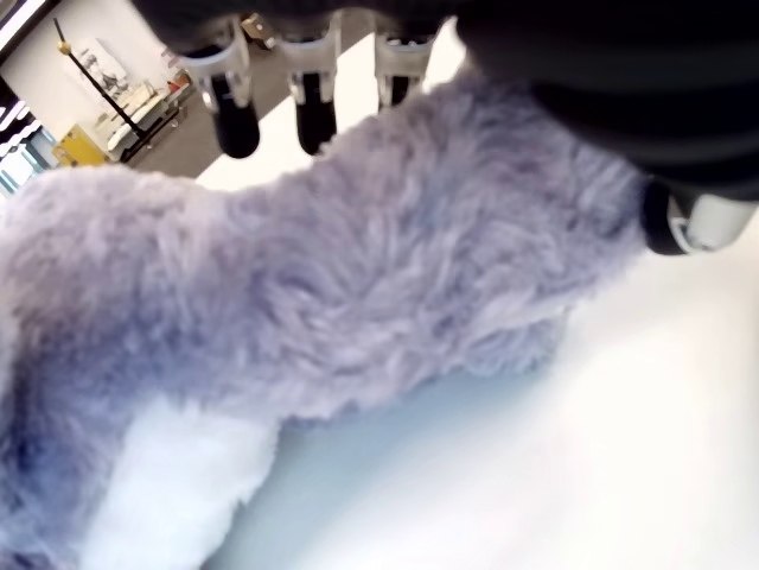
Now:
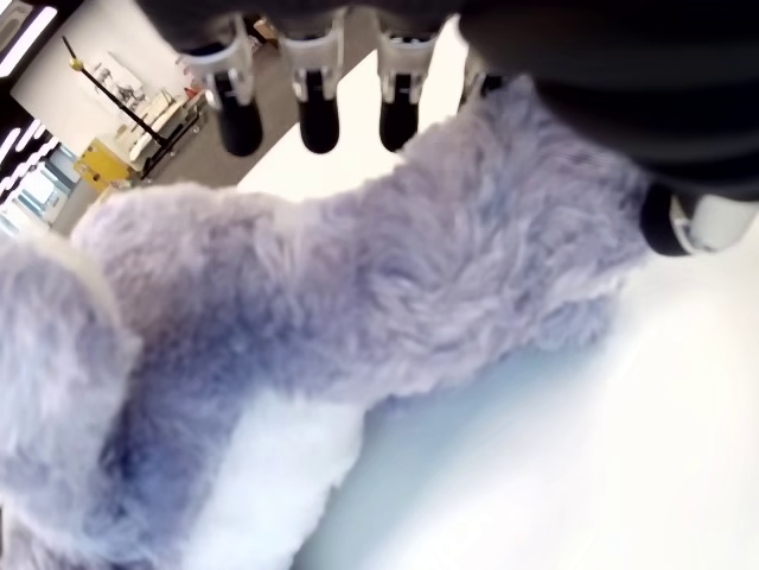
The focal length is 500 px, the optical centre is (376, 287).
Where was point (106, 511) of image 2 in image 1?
[3, 500]
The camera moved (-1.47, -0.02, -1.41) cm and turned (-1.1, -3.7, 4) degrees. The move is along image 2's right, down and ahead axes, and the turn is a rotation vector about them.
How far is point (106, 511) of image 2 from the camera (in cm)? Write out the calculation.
Match in image 1: (3, 500)
Lens distortion: too large to triangulate
Estimated depth ≈ 10.3 cm
